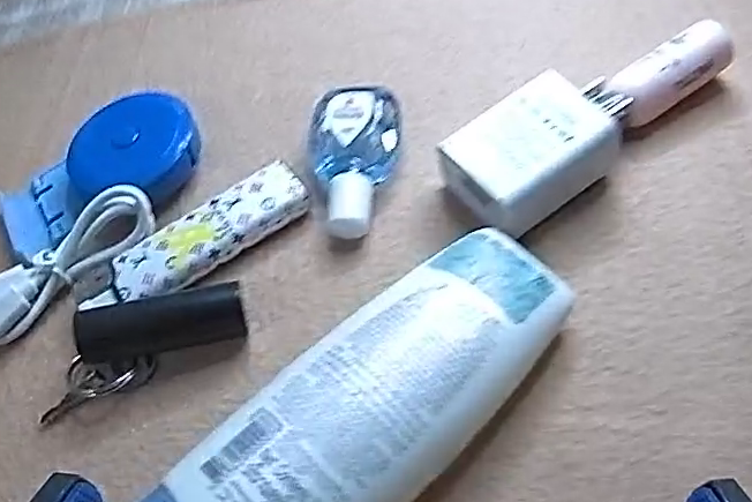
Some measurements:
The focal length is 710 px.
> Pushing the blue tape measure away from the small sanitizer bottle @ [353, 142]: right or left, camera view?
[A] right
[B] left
[B]
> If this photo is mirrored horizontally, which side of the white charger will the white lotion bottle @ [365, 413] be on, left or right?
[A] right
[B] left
[A]
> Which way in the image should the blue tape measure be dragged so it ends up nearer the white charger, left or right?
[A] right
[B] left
[A]
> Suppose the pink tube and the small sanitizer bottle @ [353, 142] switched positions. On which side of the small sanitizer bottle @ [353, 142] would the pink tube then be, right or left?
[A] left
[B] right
[A]
